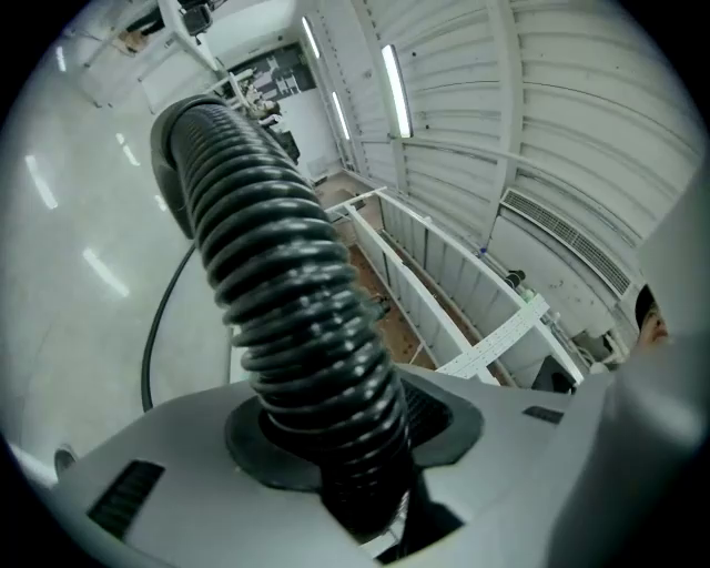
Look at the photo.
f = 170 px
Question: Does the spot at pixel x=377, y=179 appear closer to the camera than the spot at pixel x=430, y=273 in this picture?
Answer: Nope

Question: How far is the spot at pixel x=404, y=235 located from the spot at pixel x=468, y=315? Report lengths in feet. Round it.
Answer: The estimated distance from the spot at pixel x=468, y=315 to the spot at pixel x=404, y=235 is 4 ft.

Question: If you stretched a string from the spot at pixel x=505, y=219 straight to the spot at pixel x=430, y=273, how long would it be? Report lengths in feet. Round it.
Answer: The direct distance between the spot at pixel x=505, y=219 and the spot at pixel x=430, y=273 works out to 3 ft.

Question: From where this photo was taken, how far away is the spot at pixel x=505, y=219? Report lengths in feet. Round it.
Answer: The distance between the lens and the spot at pixel x=505, y=219 is 4 ft.

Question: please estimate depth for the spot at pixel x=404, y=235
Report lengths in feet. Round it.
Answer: The camera is separated from the spot at pixel x=404, y=235 by 6 ft.

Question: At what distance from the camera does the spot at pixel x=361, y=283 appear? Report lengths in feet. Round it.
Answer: The camera's distance to the spot at pixel x=361, y=283 comes out to 6 ft.

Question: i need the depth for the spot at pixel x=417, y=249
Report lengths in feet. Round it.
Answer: In camera coordinates, the spot at pixel x=417, y=249 has a depth of 6 ft.

